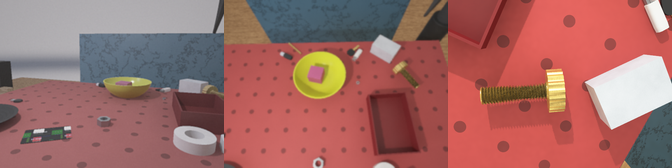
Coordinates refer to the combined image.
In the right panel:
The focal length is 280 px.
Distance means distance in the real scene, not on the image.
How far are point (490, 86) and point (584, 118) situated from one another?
12.1cm

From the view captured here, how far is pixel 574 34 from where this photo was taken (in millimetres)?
330

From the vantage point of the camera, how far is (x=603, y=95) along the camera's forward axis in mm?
299

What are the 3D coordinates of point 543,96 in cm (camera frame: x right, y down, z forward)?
(-1.8, 1.4, 30.6)

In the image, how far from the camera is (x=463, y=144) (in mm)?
333

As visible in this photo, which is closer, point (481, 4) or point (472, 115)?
point (481, 4)

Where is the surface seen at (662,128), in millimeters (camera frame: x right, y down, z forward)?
(341, 147, 938)

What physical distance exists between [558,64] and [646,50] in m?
0.110

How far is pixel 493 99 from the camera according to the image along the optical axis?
0.980 feet

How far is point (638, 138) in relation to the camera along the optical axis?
1040mm

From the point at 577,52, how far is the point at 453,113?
0.535ft

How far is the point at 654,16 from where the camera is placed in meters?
0.326

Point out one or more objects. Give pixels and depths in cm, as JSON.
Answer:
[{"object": "block", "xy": [631, 90], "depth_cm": 30.2}, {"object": "plug", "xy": [656, 15], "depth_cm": 32.5}, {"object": "bolt", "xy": [546, 90], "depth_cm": 30.2}]

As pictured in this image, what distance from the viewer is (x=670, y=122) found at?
0.911m

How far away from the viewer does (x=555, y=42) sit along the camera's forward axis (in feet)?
1.078

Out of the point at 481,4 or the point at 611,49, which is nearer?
the point at 481,4

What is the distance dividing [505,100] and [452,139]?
3.47 inches
